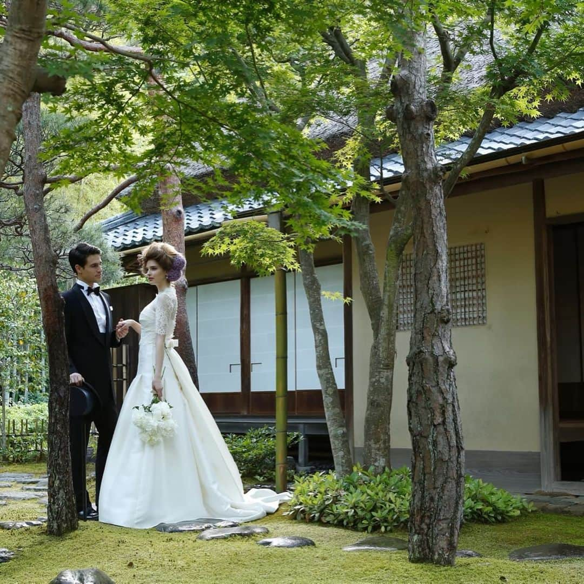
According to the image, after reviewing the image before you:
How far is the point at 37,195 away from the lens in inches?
212

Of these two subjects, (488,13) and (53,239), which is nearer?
(488,13)

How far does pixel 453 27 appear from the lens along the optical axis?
6.19 m

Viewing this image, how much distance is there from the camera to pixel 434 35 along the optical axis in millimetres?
10859

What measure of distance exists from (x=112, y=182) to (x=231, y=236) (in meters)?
22.5

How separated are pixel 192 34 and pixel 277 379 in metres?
3.67

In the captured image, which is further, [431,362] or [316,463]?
[316,463]

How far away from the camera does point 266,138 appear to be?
384cm

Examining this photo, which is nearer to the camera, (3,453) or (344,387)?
(344,387)

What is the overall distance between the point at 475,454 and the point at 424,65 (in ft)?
14.4

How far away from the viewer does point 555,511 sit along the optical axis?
20.4 ft

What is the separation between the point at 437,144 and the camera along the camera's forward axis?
7.10 m

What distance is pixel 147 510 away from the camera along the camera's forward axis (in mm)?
5805

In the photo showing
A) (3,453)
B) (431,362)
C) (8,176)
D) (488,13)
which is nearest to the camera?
(431,362)

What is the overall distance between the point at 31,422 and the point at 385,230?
867cm

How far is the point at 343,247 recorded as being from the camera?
9.25 m

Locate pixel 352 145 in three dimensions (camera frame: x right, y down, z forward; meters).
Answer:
(0.51, -1.22, 6.77)

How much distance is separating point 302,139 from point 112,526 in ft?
10.5

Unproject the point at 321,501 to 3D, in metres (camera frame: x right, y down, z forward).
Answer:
(0.22, 1.54, 5.94)

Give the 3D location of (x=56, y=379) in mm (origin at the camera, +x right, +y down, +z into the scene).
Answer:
(-1530, 571, 5262)

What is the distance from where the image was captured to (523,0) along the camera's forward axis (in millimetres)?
5012

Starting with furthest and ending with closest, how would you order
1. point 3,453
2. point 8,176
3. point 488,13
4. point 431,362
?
point 3,453, point 8,176, point 488,13, point 431,362

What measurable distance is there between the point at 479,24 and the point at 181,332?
211 inches
